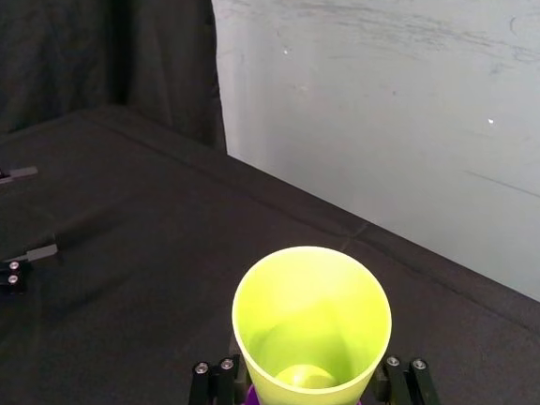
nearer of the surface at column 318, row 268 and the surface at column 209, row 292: The surface at column 318, row 268.
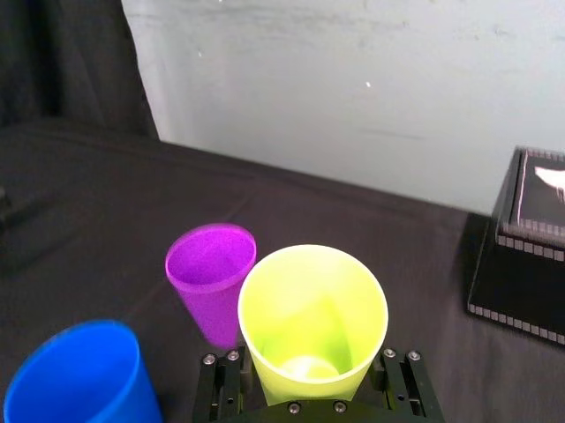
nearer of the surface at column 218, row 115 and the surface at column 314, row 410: The surface at column 314, row 410.
